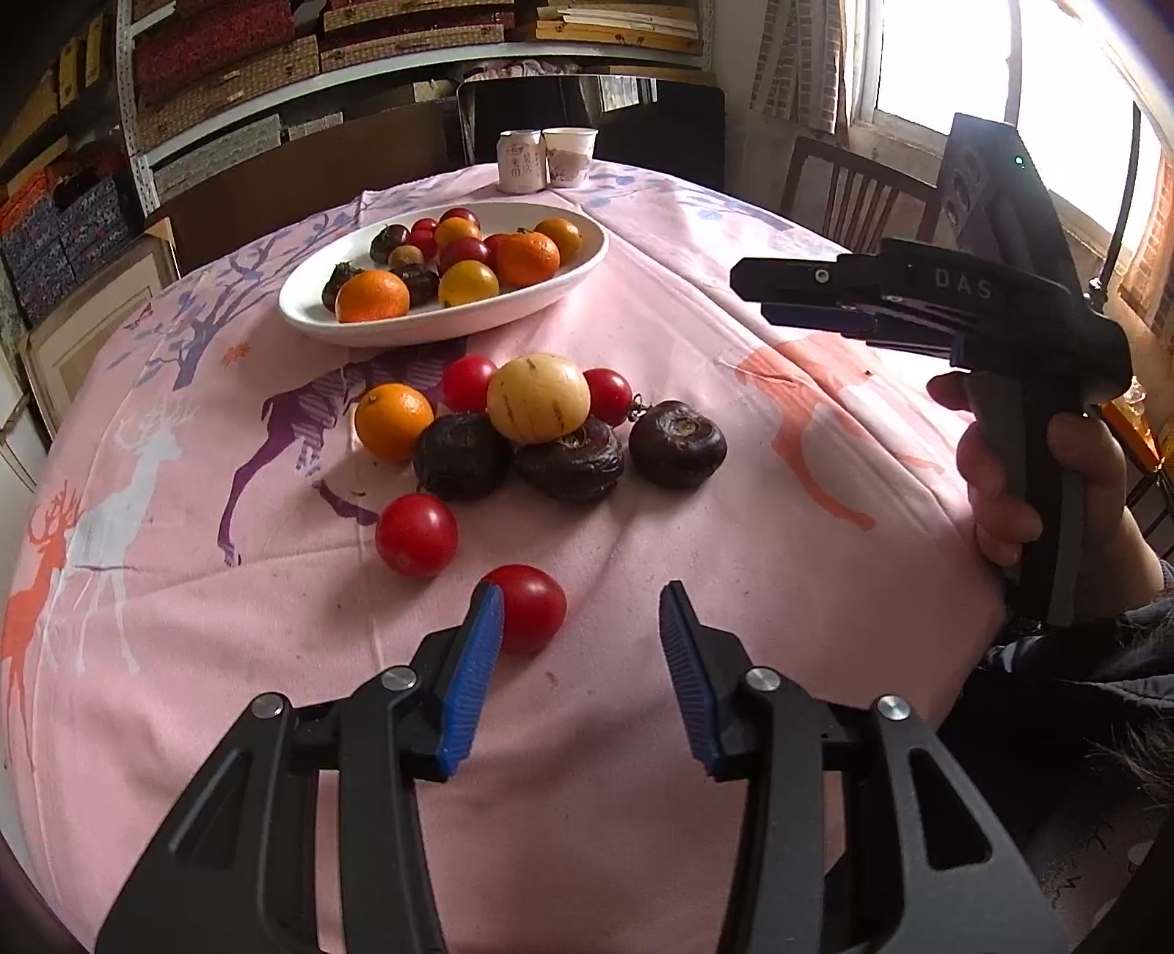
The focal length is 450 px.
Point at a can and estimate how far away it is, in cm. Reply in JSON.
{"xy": [521, 161], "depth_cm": 47.7}
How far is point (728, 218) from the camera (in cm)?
42.4
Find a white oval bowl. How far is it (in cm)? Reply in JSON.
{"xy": [366, 329], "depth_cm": 21.9}
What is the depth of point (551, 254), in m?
0.281
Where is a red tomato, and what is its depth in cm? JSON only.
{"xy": [527, 607], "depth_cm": 13.3}
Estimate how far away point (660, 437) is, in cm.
18.0
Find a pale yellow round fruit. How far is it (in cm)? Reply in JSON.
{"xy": [537, 396], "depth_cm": 16.2}
